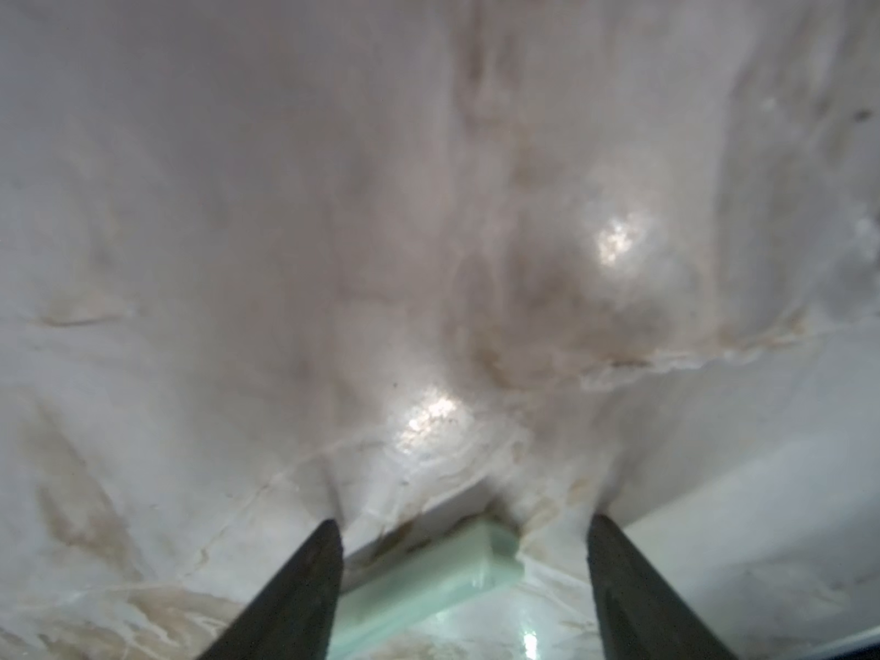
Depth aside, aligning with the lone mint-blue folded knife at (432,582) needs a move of 0.010m to the left and 0.010m down.
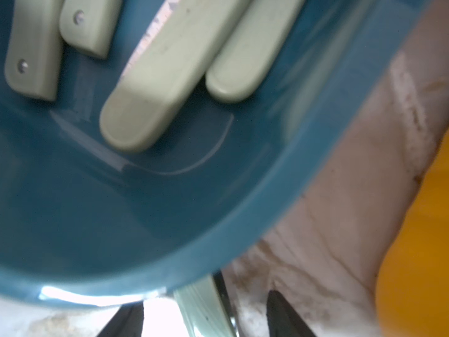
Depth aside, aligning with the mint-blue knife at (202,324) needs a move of 0.002m to the left and 0.011m down.
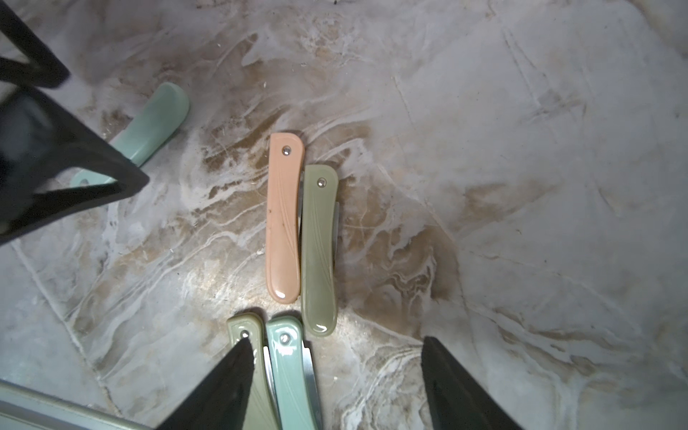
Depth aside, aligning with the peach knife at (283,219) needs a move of 0.035m to the left and 0.018m up.
